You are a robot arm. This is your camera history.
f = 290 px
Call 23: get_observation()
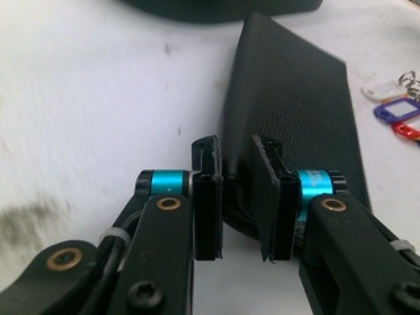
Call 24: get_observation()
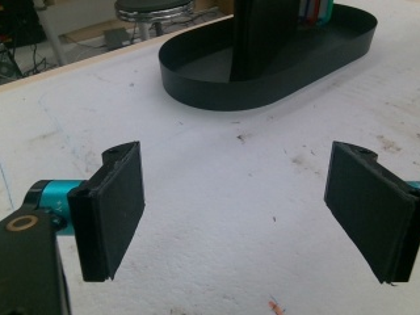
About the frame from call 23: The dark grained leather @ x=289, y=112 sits 17.9cm from the camera.
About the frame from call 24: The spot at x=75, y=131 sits 26.4cm from the camera.
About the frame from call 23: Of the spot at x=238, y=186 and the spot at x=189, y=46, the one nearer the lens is the spot at x=238, y=186.
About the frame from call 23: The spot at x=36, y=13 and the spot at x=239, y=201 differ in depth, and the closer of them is the spot at x=239, y=201.
